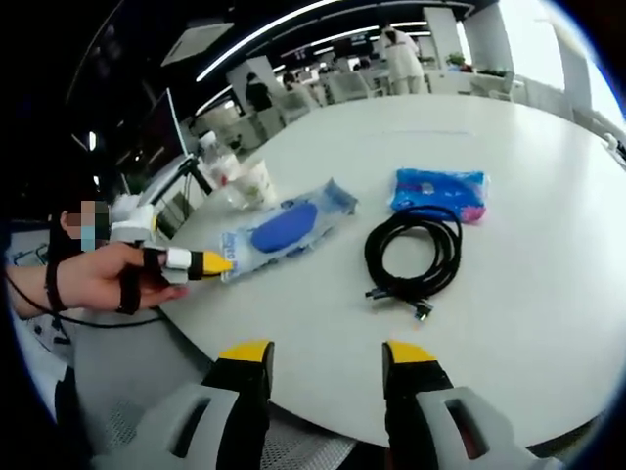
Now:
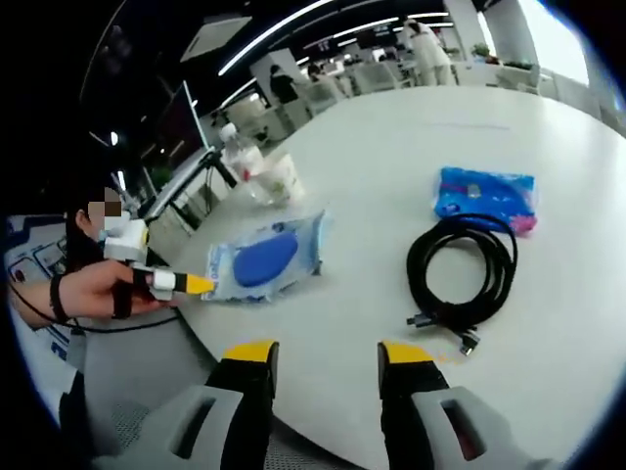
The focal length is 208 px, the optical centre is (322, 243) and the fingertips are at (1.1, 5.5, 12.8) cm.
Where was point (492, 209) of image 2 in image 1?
[444, 202]
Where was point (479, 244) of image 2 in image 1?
[430, 231]
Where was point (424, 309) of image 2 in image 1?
[380, 285]
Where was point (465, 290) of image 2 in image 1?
[416, 268]
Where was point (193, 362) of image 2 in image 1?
[180, 360]
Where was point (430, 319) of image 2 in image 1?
[386, 292]
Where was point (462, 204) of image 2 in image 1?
[416, 200]
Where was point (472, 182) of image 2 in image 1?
[426, 181]
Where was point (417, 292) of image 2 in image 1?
[374, 272]
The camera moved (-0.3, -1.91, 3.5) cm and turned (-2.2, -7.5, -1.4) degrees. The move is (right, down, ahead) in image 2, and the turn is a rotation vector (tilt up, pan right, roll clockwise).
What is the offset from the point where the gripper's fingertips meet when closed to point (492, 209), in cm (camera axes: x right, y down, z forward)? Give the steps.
Match in image 1: (444, 202)
Lens distortion: too large to triangulate
Estimated depth ≈ 17.4 cm
Right of the camera ≈ 19.3 cm
Down from the camera ≈ -4.0 cm
Offset = (right, down, depth) - fingertips = (19.3, -4.0, 17.4) - (1.1, 5.5, 12.8) = (18.2, -9.5, 4.6) cm
If I closed now, would that point be between the fingertips? no
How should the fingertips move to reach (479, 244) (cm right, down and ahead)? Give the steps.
Match in image 1: (430, 231)
Lens distortion: too large to triangulate
Estimated depth ≈ 15.5 cm
Right of the camera ≈ 14.9 cm
Down from the camera ≈ 0.0 cm
Offset = (right, down, depth) - fingertips = (14.9, 0.0, 15.5) - (1.1, 5.5, 12.8) = (13.8, -5.5, 2.7) cm
If I closed now, would that point be between the fingertips? no
